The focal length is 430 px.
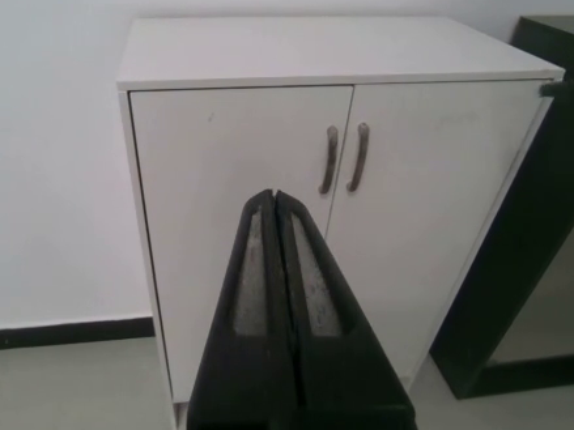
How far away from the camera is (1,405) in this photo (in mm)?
865

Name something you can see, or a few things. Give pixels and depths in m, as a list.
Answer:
- floor [18,395]: 0.886 m
- cabinet [241,153]: 0.493 m

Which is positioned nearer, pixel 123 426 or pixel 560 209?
pixel 560 209

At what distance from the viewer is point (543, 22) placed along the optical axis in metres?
0.743

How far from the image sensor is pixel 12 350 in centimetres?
95.7

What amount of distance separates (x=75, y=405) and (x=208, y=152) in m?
0.743

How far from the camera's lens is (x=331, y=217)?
23.12 inches

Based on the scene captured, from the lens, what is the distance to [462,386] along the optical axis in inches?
38.96

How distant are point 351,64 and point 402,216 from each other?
0.227 m

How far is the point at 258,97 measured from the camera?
0.459 metres

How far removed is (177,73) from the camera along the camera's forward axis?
1.428 ft

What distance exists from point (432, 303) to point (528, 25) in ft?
1.599

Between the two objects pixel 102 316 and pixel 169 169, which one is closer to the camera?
pixel 169 169

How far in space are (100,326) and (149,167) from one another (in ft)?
2.194

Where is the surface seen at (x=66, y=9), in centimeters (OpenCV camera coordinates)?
(-32.4, -30.1, 60.1)

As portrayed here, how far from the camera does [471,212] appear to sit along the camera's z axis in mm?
645

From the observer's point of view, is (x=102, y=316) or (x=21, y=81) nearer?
(x=21, y=81)

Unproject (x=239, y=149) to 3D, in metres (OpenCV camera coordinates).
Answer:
(-0.055, -0.074, 0.489)
